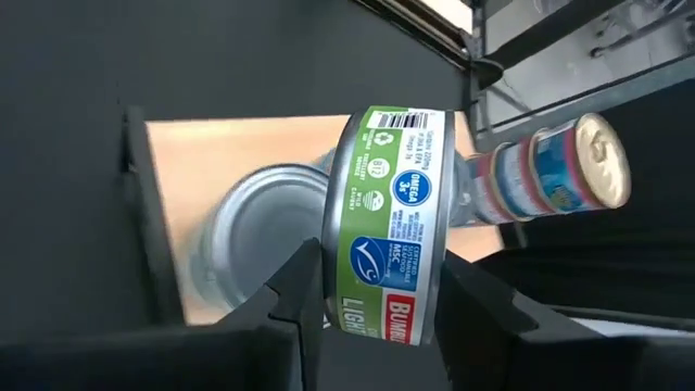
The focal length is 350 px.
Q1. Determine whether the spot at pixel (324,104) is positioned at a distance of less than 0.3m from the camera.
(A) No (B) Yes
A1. (A)

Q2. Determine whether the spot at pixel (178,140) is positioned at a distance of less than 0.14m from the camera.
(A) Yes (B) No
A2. (B)

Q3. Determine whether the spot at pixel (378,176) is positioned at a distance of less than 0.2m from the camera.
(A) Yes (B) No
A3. (A)

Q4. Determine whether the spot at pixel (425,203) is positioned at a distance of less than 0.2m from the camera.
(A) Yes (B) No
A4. (A)

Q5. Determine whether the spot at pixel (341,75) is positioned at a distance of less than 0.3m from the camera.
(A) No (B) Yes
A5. (A)

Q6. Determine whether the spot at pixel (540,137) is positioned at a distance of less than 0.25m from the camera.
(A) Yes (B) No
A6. (B)

